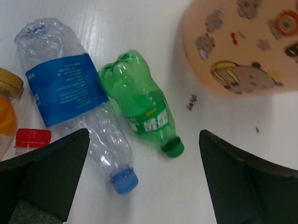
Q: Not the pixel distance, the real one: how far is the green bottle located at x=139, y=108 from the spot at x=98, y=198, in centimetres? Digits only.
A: 13.0
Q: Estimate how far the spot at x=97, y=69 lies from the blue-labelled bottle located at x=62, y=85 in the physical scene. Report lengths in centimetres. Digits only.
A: 7.3
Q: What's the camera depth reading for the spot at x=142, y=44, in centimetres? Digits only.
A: 29.2
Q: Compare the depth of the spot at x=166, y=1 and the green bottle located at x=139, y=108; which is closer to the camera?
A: green bottle located at x=139, y=108
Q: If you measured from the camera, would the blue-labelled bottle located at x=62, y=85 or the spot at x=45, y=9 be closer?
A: blue-labelled bottle located at x=62, y=85
